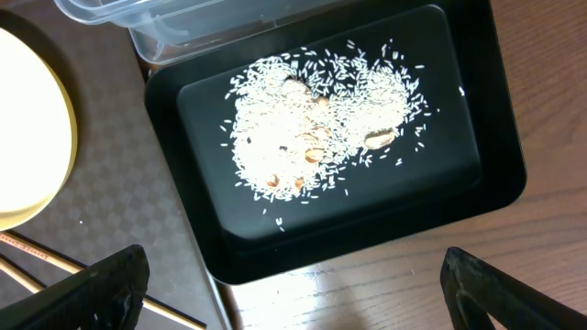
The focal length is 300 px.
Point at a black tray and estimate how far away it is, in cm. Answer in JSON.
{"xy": [457, 180], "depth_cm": 27.5}
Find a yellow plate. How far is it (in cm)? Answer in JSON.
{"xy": [38, 117], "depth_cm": 27.0}
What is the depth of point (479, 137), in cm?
26.5
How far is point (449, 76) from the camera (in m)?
0.261
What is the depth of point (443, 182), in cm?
27.5
